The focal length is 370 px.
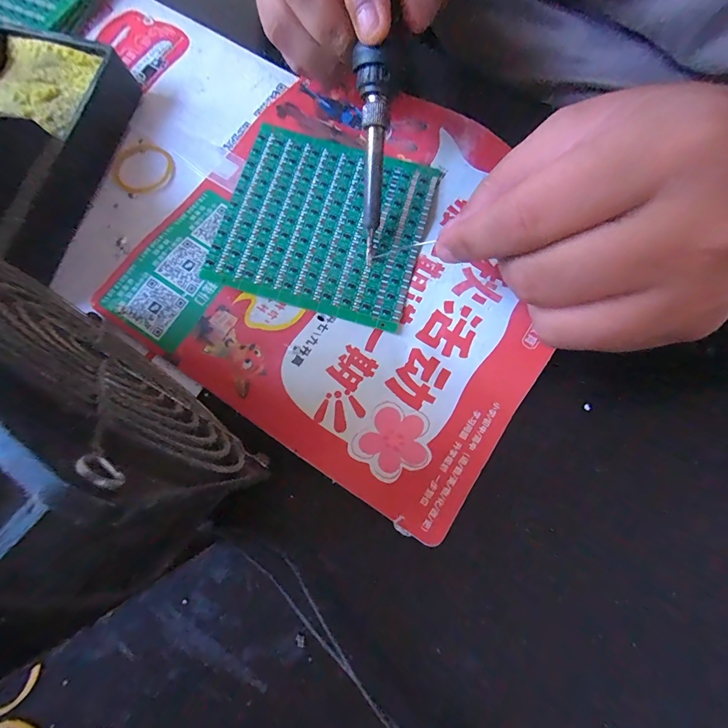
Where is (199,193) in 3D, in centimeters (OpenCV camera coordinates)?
(-8.8, -9.1, 19.8)

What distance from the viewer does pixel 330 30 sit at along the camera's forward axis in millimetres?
157

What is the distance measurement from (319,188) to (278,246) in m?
0.04

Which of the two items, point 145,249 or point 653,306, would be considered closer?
point 653,306

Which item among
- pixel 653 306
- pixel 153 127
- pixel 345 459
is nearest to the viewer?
pixel 653 306

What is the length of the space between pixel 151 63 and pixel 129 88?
0.03m

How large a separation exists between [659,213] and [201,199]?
7.79 inches

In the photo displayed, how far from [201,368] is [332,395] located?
65mm

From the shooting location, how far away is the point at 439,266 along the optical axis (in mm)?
186

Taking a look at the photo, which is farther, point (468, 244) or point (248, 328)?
point (248, 328)

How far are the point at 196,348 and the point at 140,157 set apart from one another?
119mm

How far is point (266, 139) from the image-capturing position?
0.20 m

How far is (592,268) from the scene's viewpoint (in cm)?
11.5

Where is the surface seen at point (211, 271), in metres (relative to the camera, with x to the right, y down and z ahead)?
(-0.075, -0.046, 0.182)

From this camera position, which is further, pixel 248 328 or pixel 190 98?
pixel 190 98

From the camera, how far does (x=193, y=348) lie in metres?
0.18

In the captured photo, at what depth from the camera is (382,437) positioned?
0.555 feet

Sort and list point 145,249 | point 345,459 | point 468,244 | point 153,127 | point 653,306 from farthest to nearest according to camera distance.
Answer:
point 153,127
point 145,249
point 345,459
point 468,244
point 653,306

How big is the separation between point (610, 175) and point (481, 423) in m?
0.11

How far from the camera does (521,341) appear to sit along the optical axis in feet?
0.57

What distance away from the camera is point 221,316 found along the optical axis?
18.0 cm

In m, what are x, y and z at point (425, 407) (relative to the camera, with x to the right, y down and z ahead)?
(0.029, 0.021, 0.173)

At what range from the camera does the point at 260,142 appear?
19.9cm
